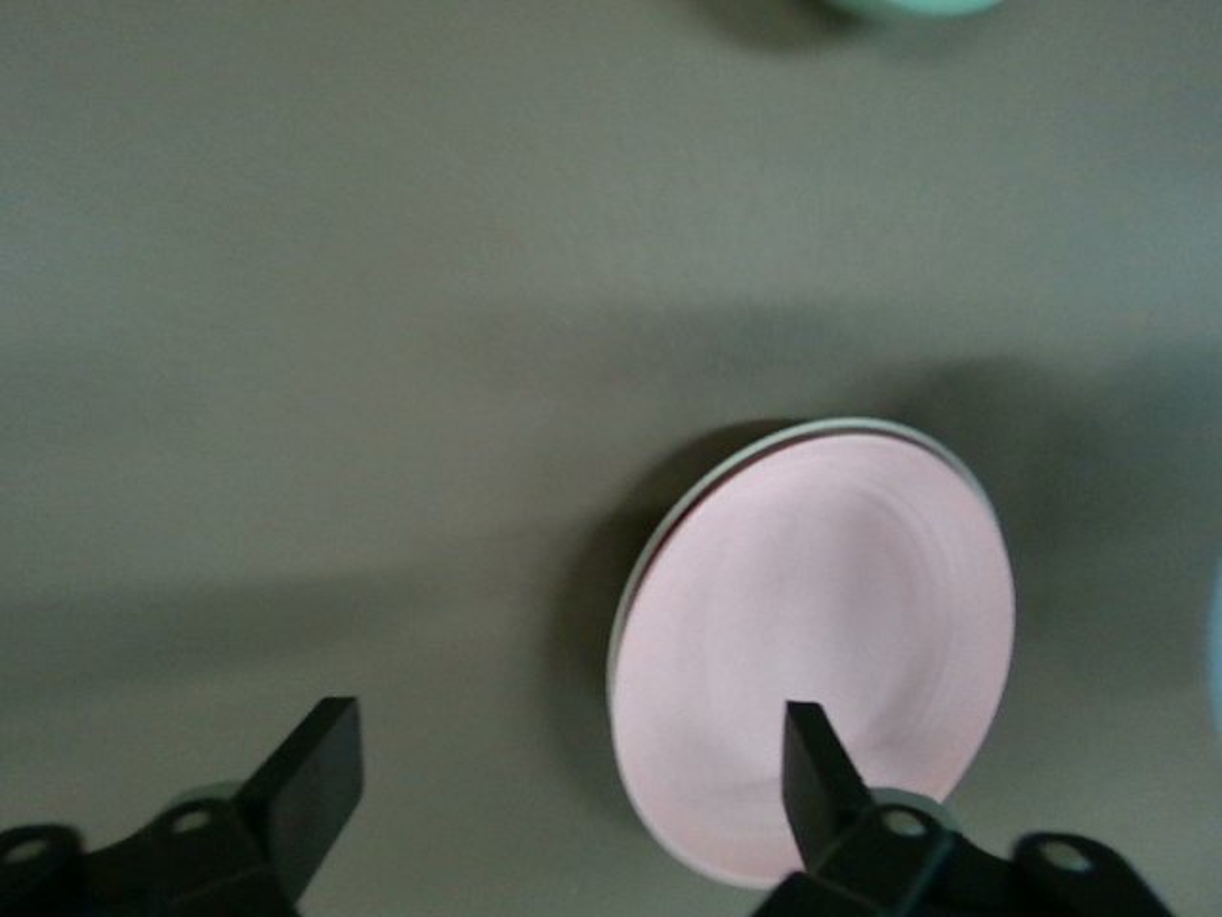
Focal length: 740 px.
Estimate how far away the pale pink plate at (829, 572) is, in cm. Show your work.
Real size: about 18.4 cm
Edge pixels: (613, 738), (1003, 545)
Size in the image = sqrt((1003 - 613)^2 + (738 - 545)^2) = 435 px
Depth = focal length * real size / size in the image = 740 * 18.4 / 435 = 31.3 cm
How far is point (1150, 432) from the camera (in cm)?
37.9
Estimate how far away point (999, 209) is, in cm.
32.3
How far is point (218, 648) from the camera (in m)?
0.263
